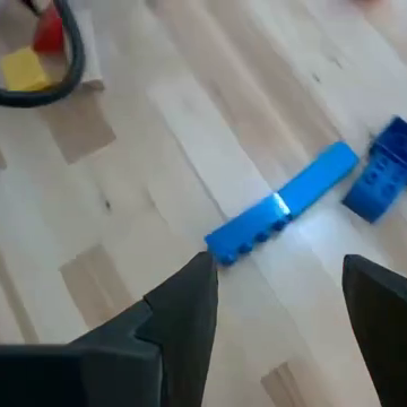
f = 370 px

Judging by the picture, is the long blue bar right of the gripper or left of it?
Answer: Right
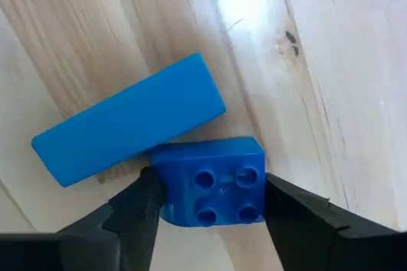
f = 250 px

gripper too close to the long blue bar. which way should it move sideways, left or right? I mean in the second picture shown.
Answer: Right
